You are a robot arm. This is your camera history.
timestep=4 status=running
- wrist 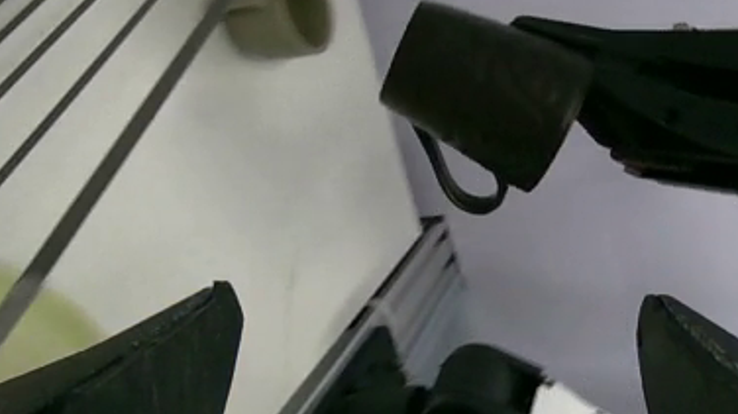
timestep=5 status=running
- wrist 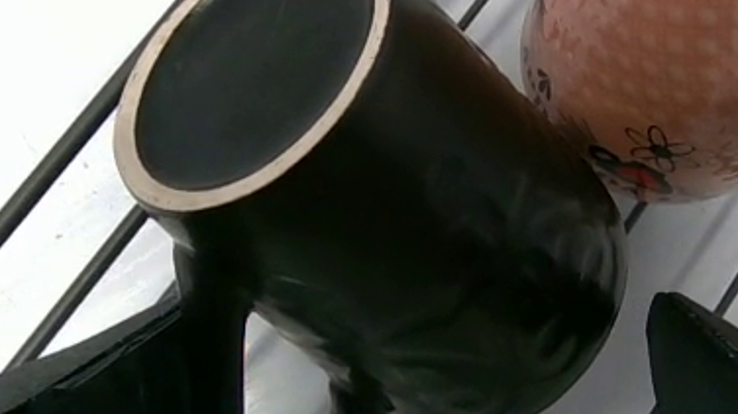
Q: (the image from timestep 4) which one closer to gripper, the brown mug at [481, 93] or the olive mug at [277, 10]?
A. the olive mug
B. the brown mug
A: B
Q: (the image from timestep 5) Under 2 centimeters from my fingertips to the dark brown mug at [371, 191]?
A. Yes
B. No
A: B
